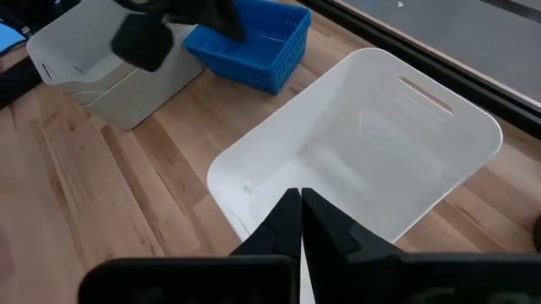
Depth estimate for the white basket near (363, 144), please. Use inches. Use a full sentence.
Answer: Along the camera's viewing axis, the white basket near (363, 144) is 13 in out.
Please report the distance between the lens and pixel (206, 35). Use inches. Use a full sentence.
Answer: Looking through the camera, pixel (206, 35) is about 17 in away.
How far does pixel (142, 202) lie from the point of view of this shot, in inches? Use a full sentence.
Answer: Relative to the camera, pixel (142, 202) sits at a depth of 15 in.
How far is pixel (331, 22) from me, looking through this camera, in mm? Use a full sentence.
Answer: From where the picture was taken, pixel (331, 22) is about 449 mm away.
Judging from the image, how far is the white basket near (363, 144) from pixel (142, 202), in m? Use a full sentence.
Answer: From the white basket near (363, 144) to pixel (142, 202) it is 0.30 m.
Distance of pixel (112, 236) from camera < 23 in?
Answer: Yes
